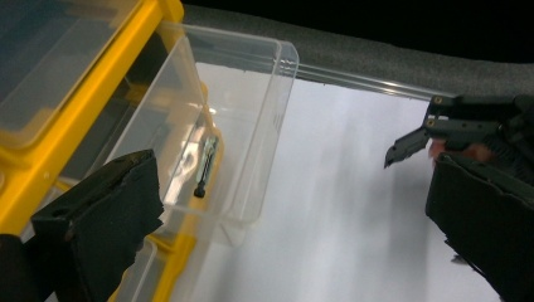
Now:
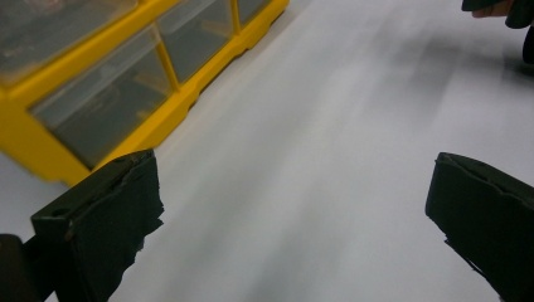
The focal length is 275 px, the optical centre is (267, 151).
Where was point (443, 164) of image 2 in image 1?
on the gripper
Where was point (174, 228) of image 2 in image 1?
out of view
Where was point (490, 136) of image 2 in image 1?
out of view
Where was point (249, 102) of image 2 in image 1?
out of view
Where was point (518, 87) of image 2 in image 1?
hidden
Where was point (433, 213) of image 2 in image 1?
on the gripper
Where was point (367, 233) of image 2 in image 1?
out of view
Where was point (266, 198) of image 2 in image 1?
out of view
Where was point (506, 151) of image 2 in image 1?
out of view
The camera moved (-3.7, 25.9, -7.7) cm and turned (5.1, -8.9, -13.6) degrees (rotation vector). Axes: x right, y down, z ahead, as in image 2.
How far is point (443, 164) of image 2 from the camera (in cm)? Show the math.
In image 1: it moves with the camera, so can't triangulate
Depth by eye ≈ 8.1 cm
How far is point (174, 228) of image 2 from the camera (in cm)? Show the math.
In image 1: out of view, so can't triangulate
Depth by eye ≈ 23.5 cm
